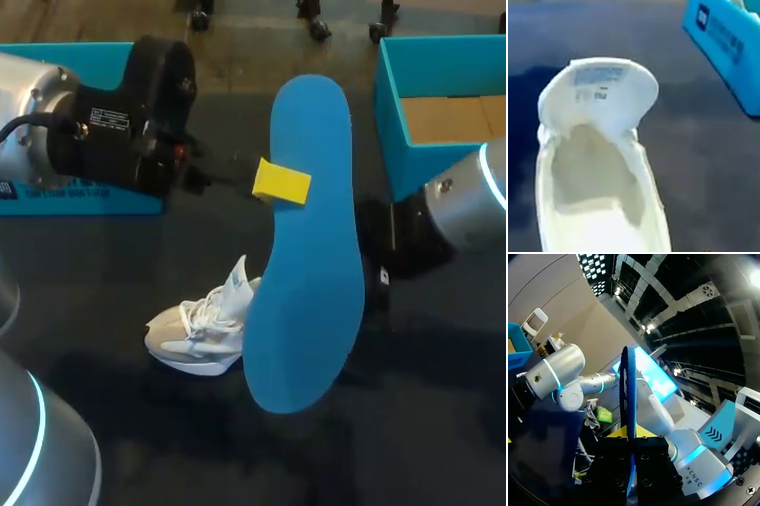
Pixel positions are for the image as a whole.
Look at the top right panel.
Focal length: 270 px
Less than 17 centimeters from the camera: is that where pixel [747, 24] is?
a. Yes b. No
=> b
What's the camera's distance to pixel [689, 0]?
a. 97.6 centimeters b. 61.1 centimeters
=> b
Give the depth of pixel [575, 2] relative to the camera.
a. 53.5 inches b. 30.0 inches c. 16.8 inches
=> b
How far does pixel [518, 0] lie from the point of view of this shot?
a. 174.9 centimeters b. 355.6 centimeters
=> a
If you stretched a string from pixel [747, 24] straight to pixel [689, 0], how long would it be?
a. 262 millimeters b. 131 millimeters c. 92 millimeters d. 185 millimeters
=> a
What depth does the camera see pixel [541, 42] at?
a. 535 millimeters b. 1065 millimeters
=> a
